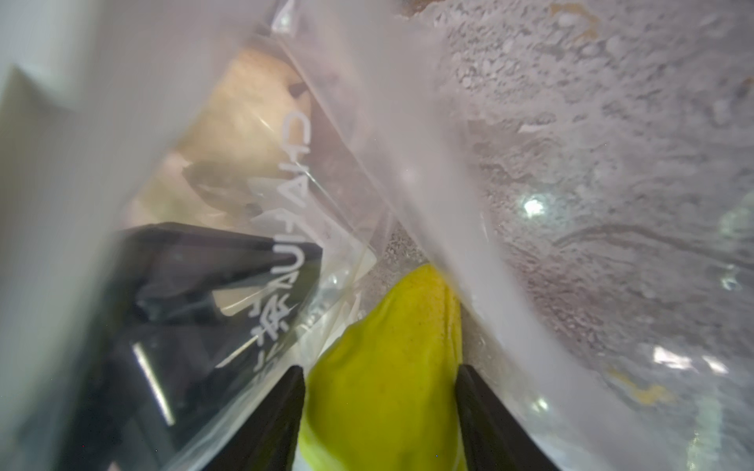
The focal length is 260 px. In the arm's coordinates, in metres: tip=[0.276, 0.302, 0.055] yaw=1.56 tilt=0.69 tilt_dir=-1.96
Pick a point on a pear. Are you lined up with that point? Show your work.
Pear: pixel (388, 367)
Spot straight below the gripper: (378, 381)
Offset right in the picture ≈ 0.005 m
Offset up in the picture ≈ 0.008 m
Picture right, in the arm's axes = (cos(yaw), sin(yaw)) = (cos(1.56), sin(1.56)) = (0.011, 1.000)
Picture up, in the arm's axes = (-sin(yaw), cos(yaw)) = (-1.000, 0.011)
Move = offset right × picture right + offset up × picture up = 0.005 × (0.011, 1.000) + 0.008 × (-1.000, 0.011) = (-0.008, 0.005) m
Goal = tip + move = (0.276, 0.302) + (-0.008, 0.005) = (0.268, 0.307) m
Distance to move = √((-0.008)² + 0.005²) = 0.009 m
Lined up (within 0.02 m)? 0.009 < 0.02, so yes
